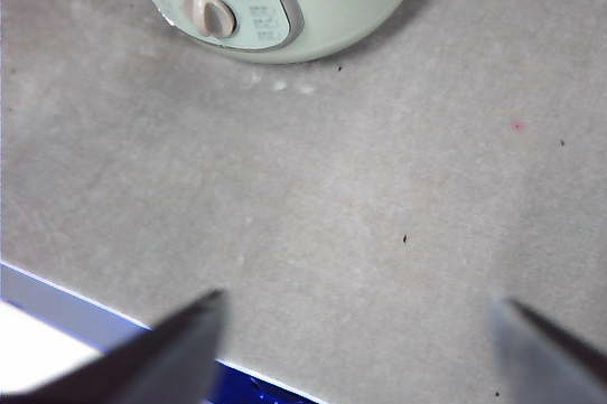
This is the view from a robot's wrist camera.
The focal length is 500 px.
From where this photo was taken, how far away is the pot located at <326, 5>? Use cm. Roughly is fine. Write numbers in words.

Thirty-seven centimetres.

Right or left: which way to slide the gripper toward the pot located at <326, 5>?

Left.

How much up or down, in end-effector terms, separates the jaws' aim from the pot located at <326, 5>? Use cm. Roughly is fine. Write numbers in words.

Up: seven centimetres.

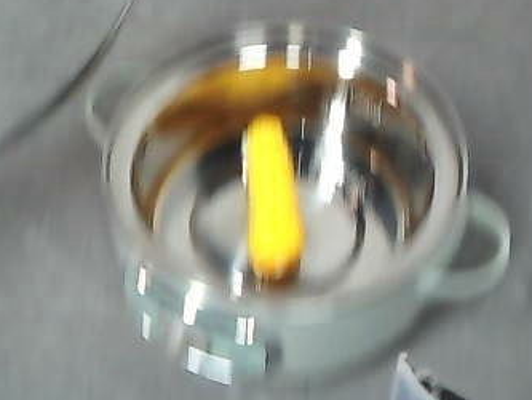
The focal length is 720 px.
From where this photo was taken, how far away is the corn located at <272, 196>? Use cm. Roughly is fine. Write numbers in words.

Fifty-four centimetres.

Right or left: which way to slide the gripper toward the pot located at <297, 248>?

Right.

